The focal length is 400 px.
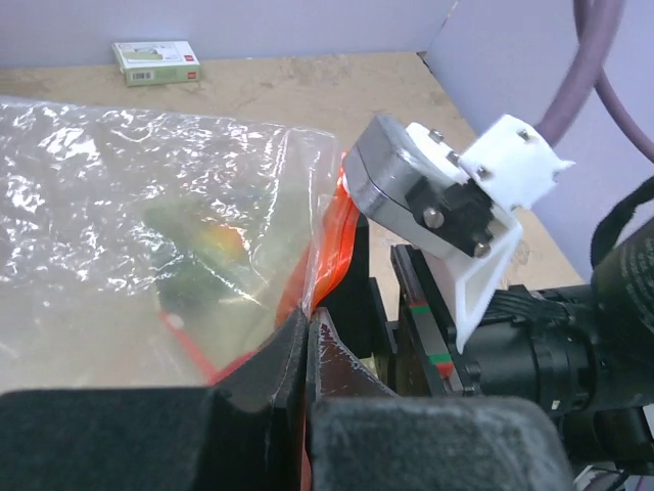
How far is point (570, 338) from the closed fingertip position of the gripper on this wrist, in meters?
0.109

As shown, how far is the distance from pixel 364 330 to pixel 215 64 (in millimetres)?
613

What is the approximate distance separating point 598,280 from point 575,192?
687 mm

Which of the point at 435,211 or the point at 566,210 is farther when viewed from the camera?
the point at 566,210

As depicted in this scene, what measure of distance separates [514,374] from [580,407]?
0.114 ft

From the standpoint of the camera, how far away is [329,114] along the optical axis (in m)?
0.710

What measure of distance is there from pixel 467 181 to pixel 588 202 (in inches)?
29.32

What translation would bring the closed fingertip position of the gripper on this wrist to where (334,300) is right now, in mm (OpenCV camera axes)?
(9, 2, 63)

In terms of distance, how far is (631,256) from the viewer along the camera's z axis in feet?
0.449

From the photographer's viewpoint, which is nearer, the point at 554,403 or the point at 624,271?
the point at 624,271

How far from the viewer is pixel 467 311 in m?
0.148

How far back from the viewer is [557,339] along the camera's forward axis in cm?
16.3

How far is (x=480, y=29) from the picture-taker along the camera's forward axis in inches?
32.01

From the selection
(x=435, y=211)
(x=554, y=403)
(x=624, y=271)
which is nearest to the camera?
(x=435, y=211)

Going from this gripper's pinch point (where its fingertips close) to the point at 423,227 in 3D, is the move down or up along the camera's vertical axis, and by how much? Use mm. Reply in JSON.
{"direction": "up", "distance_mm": 31}

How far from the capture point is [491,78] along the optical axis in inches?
32.30

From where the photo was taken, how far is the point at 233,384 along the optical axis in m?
0.078

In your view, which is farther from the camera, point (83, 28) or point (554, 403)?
point (83, 28)

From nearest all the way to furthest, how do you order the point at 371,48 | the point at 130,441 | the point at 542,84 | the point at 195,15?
the point at 130,441 < the point at 195,15 < the point at 542,84 < the point at 371,48

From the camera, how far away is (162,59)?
23.33 inches

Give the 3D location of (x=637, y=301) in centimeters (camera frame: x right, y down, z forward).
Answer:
(10.3, 1.8, 13.3)

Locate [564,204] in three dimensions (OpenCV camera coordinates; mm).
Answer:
(447, -86, 759)

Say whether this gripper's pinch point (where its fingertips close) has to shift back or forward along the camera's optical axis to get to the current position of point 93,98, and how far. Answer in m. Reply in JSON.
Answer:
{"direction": "forward", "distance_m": 0.412}

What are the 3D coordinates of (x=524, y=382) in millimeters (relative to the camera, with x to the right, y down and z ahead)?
(77, 53, 157)

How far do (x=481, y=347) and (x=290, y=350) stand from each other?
94 mm

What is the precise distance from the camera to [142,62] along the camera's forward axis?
576 mm

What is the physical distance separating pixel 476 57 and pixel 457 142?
0.671 ft
